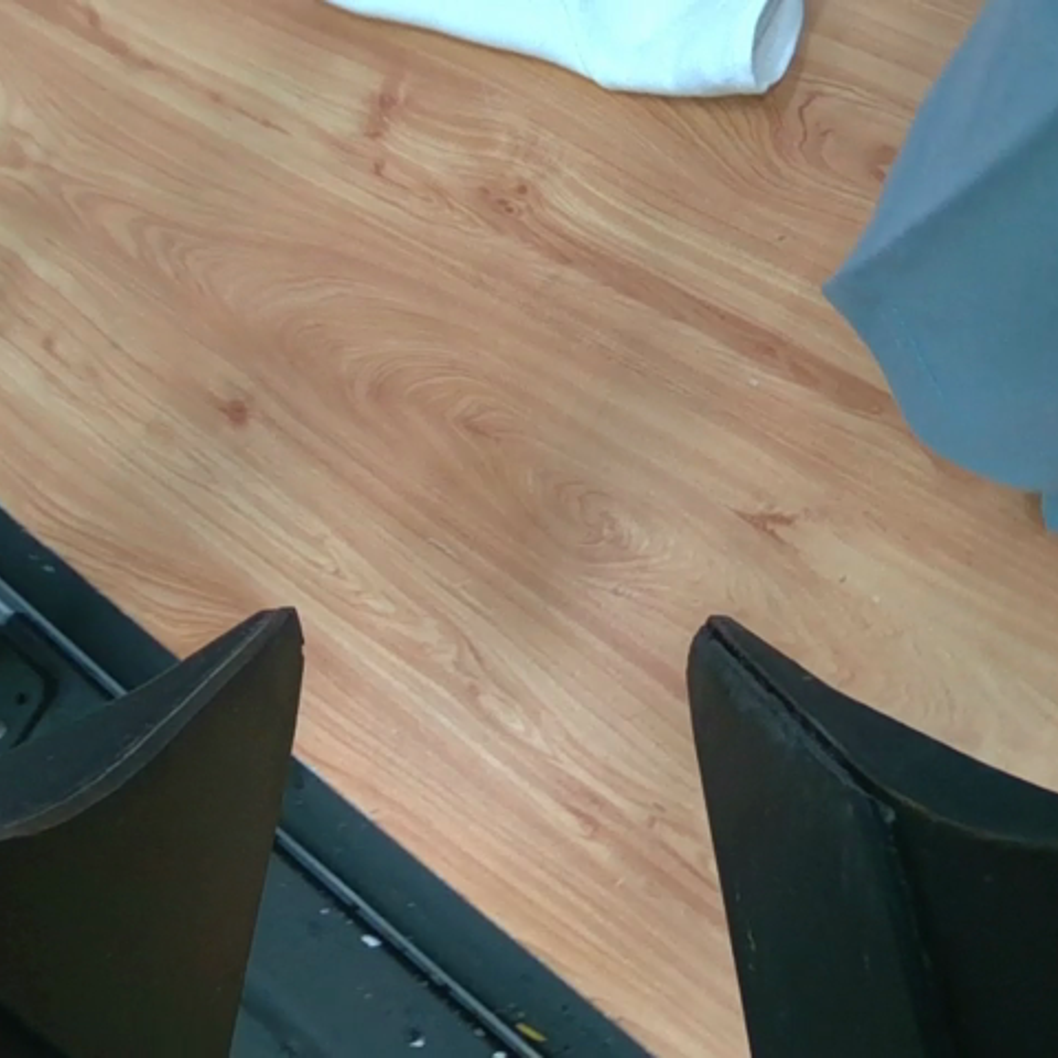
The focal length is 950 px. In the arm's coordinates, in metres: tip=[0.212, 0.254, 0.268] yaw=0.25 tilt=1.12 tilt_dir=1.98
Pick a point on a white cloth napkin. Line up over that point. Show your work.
White cloth napkin: pixel (651, 45)
Going straight down, the gripper lands at: (697, 694)
Gap right in the picture ≈ -0.001 m
Gap up in the picture ≈ 0.272 m
Picture right, in the arm's axes = (cos(yaw), sin(yaw)) = (cos(0.25), sin(0.25)) = (0.969, 0.247)
Picture up, in the arm's axes = (-sin(yaw), cos(yaw)) = (-0.247, 0.969)
Move = gap right × picture right + gap up × picture up = -0.001 × (0.969, 0.247) + 0.272 × (-0.247, 0.969) = (-0.068, 0.263) m
Target = tip + move = (0.212, 0.254) + (-0.068, 0.263) = (0.144, 0.517) m
Distance to move = √((-0.068)² + 0.263²) = 0.272 m
Lined up already (within 0.02 m)? 0.272 ≥ 0.02, so no
